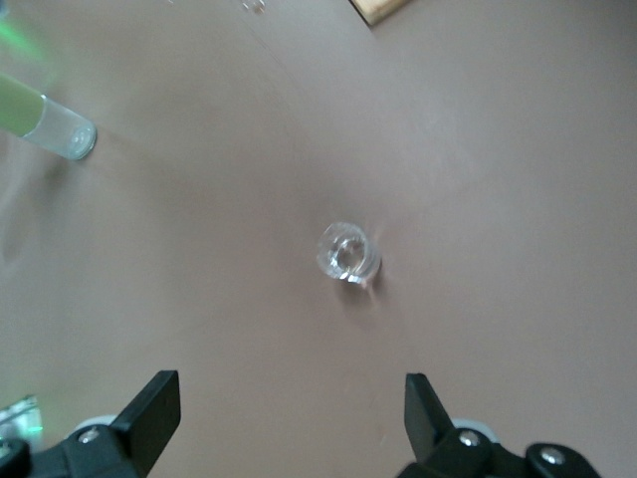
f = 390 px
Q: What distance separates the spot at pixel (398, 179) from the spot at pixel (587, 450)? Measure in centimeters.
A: Estimated: 28.1 cm.
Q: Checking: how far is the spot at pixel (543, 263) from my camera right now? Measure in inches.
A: I'd say 13.2 in.
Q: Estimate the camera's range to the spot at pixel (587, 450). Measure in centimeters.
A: Roughly 29.5 cm.
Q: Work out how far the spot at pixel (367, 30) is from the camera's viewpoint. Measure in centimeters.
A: It's roughly 46.8 cm from the lens.
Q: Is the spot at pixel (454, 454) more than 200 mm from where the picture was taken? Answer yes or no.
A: No.
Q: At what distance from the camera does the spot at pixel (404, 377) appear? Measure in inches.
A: The camera is 14.4 in from the spot at pixel (404, 377).
